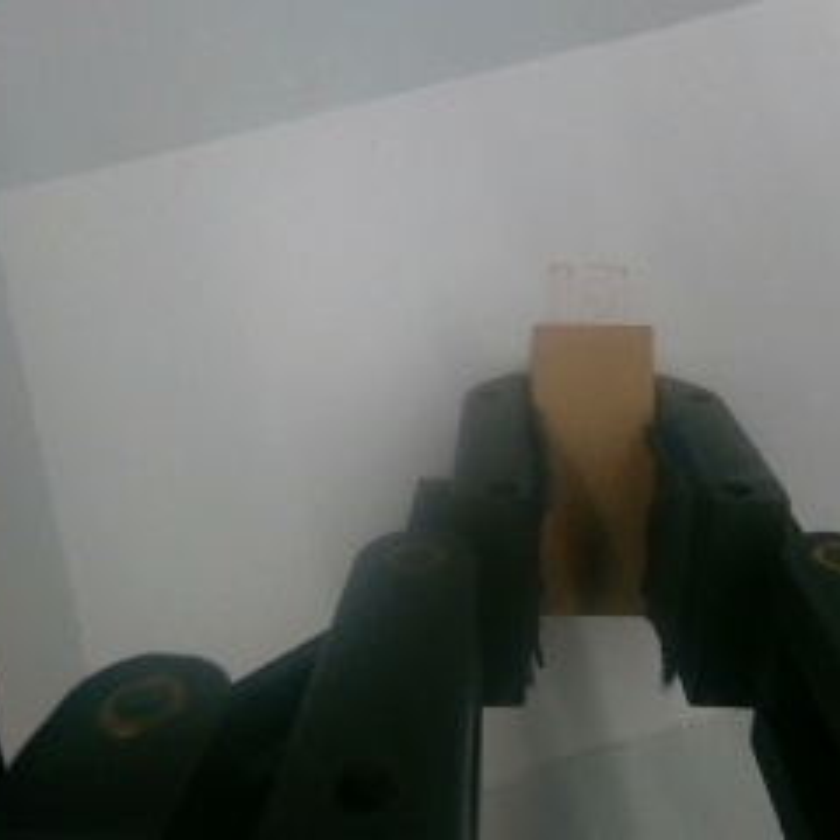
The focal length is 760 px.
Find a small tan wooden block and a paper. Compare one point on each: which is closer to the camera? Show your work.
Small tan wooden block: pixel (589, 358), depth: about 9.3 cm
Paper: pixel (281, 281), depth: about 11.7 cm
Depths: 9.3 < 11.7
Answer: small tan wooden block
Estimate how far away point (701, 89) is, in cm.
12.2
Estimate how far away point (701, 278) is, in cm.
11.8
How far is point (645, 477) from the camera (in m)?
0.093
